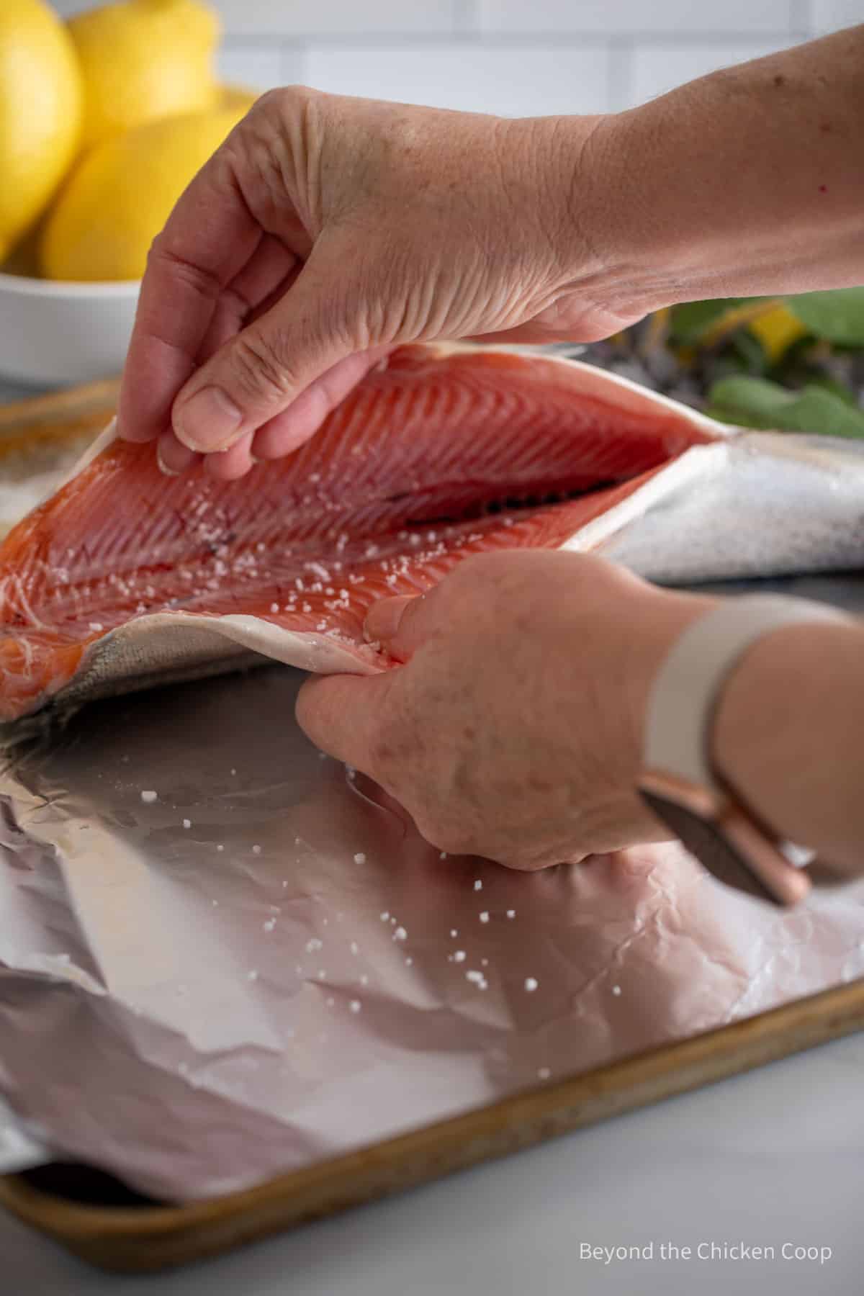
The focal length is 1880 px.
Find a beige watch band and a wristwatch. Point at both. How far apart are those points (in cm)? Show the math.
Beige watch band: at (708, 678), depth ≈ 42.8 cm
Wristwatch: at (690, 751), depth ≈ 43.0 cm
Offset in the image plane ≈ 1.7 cm
Depth offset = 43.0 - 42.8 = 0.2 cm
Straight-line distance = sqrt(offset in the image plane^2 + depth offset^2) = sqrt(1.7^2 + 0.2^2) = 1.7 cm
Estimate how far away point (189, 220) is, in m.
0.61
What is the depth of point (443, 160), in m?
0.57
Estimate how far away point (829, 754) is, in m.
0.41
